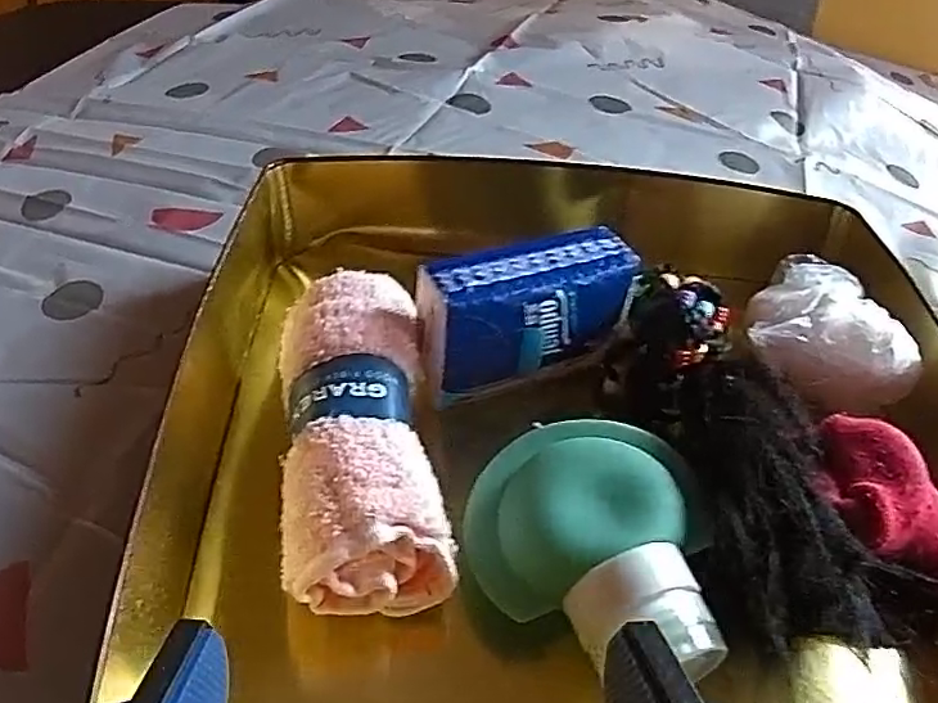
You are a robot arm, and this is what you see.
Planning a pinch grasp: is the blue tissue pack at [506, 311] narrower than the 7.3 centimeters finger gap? yep
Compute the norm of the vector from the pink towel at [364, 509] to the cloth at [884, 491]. around 15.7 centimeters
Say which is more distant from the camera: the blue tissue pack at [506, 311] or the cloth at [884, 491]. the blue tissue pack
